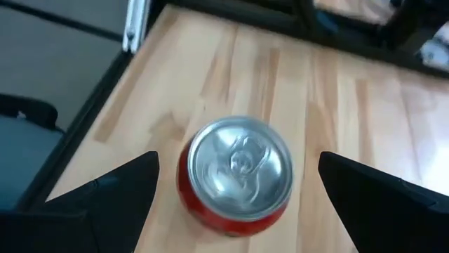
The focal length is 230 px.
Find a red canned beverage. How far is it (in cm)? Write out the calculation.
Pixel: (234, 176)
Opposite edges: (234, 117), (234, 235)
Apparent span = 235 - 117 = 118 px
Actual span ≈ 5.9 cm
Distance from the camera = focal length * actual span / apparent span = 230 * 5.9 / 118 = 11.5 cm
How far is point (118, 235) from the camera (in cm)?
7.2
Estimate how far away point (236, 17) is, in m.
0.351
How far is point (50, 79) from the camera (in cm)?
115.7
